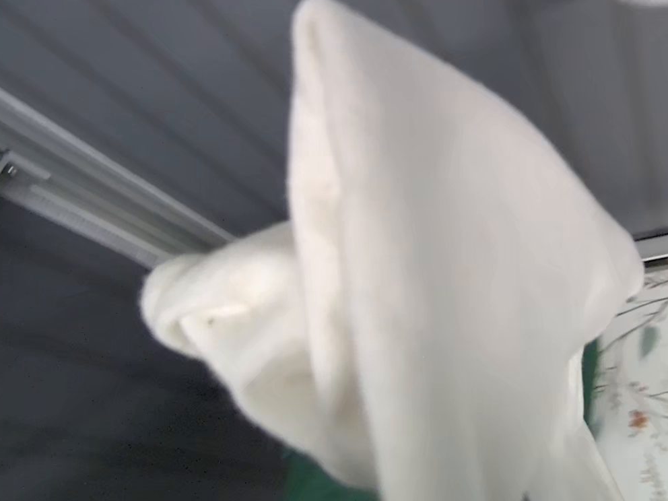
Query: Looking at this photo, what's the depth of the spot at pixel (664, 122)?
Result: ~11.0 in
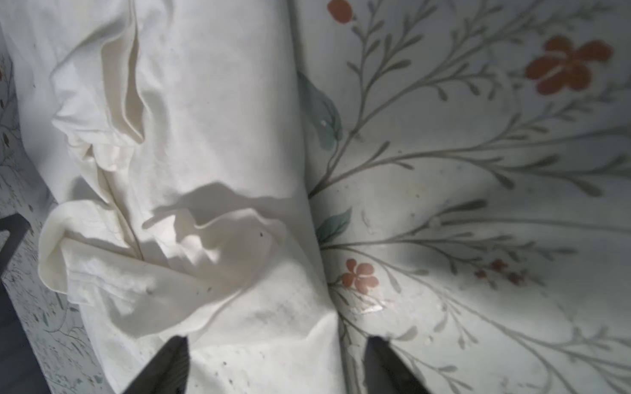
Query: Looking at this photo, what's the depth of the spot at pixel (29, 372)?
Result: ~21.0 in
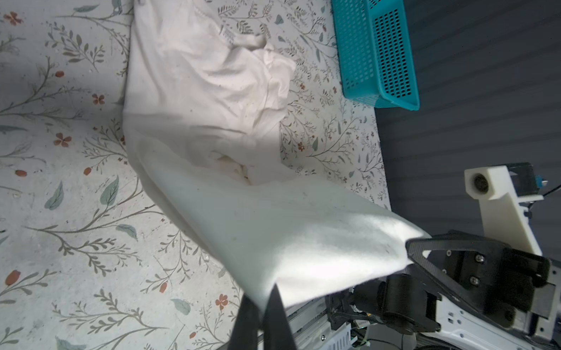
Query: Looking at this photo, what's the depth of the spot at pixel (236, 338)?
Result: ~2.7 in
